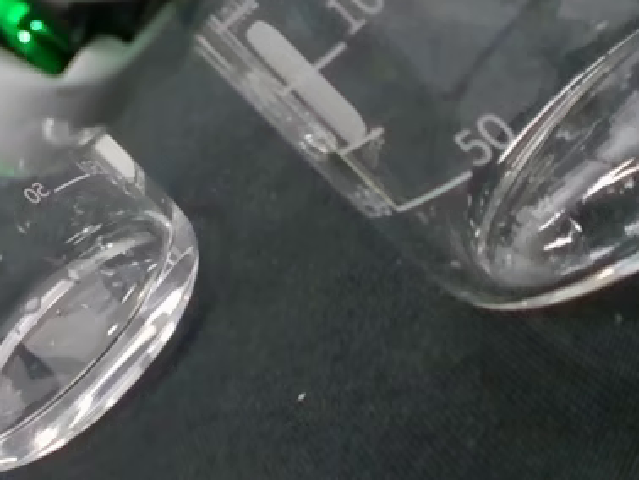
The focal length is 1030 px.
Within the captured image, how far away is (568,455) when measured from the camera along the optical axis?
107 mm

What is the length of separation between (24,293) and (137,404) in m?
0.028

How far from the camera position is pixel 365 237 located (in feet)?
0.528

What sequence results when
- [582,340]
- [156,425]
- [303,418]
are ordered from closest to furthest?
[582,340]
[303,418]
[156,425]

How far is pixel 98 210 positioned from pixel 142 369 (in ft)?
0.097

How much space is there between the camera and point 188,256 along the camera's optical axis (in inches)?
7.41

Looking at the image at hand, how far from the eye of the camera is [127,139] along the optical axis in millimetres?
270

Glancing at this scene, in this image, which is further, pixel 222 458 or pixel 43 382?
pixel 43 382

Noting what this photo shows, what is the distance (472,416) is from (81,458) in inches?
2.95

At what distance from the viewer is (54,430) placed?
17.3cm

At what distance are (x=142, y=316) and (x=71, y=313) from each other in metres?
0.012

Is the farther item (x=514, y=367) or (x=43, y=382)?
(x=43, y=382)

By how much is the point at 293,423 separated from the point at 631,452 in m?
0.050

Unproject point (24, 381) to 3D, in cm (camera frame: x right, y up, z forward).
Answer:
(-5.0, -2.4, 17.5)

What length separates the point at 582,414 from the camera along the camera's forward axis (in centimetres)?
10.9

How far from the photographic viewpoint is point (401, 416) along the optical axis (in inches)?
4.98

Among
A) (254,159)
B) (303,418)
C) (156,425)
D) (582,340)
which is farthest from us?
(254,159)

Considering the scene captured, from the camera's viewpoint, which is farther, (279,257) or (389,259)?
(279,257)

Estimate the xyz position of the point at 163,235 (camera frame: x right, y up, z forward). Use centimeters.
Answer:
(-2.9, 0.1, 18.7)

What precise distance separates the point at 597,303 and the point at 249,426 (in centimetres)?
5.2

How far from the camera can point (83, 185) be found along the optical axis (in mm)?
178

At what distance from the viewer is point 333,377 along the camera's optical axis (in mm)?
140

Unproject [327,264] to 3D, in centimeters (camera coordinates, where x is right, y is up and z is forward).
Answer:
(0.1, -0.4, 16.2)
